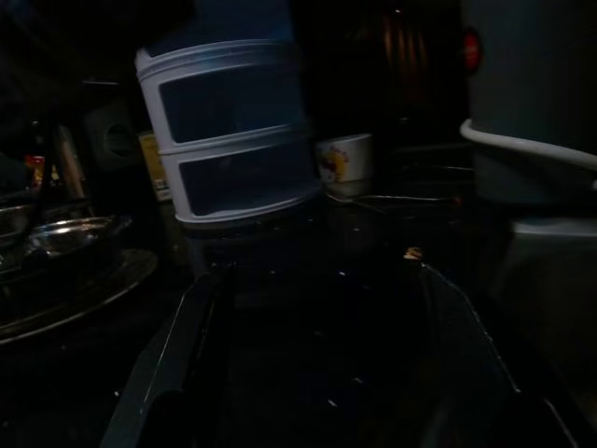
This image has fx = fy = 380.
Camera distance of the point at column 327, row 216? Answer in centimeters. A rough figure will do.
49 cm
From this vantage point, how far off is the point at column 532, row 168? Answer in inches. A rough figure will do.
15 in
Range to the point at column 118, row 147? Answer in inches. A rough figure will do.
30 in
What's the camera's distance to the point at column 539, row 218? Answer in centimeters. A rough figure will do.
38 cm
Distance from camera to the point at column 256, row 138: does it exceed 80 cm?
no
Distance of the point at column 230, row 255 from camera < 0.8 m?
yes
